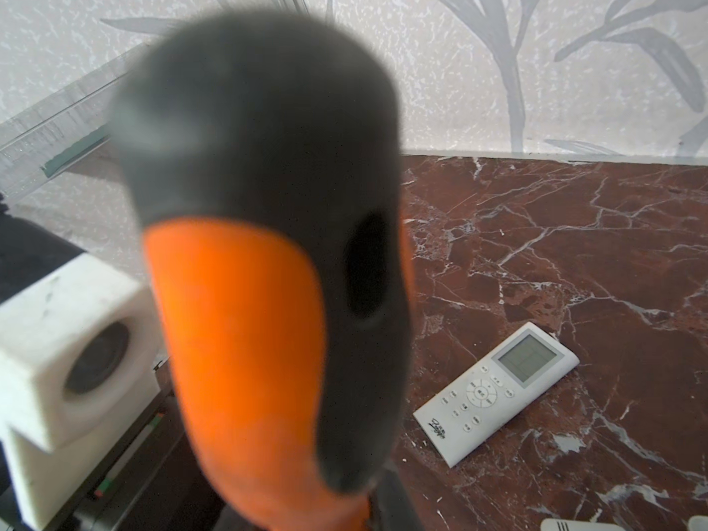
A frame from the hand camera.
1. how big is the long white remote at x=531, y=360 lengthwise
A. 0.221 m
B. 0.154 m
B
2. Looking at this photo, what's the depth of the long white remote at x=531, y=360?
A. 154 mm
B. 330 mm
B
